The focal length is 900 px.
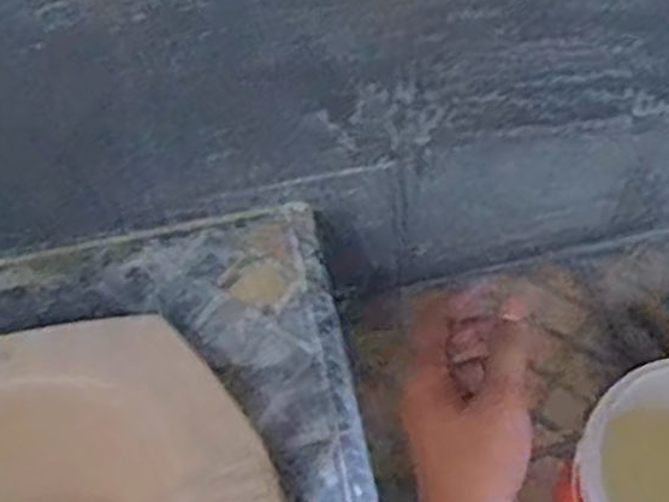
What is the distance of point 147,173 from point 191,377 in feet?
0.530

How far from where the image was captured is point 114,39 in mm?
565

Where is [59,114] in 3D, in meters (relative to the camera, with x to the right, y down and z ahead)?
(-0.182, -0.090, 0.615)

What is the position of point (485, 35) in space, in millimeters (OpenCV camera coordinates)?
(106, -151, 629)

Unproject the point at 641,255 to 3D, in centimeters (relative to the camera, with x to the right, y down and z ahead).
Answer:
(32.4, 0.5, 92.4)

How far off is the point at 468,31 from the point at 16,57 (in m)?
0.292

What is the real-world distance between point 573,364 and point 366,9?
0.464 m

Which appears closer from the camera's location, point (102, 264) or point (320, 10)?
point (320, 10)

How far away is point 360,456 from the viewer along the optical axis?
0.672 meters

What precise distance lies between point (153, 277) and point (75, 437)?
0.534ft

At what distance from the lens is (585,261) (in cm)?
92.9

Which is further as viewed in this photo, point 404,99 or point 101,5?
point 404,99

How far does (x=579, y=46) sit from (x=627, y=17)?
39mm

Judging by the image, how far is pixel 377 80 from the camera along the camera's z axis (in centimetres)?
65.0

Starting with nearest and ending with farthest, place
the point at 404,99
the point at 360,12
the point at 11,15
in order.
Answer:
1. the point at 11,15
2. the point at 360,12
3. the point at 404,99

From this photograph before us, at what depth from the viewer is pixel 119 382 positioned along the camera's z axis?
0.658m

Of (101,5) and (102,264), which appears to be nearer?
(101,5)

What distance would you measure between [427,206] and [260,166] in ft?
0.582

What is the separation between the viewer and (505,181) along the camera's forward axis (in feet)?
2.644

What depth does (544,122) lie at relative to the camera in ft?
2.417

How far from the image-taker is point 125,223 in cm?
72.4

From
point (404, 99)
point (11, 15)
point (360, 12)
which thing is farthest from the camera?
point (404, 99)

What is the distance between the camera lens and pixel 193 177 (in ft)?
2.310
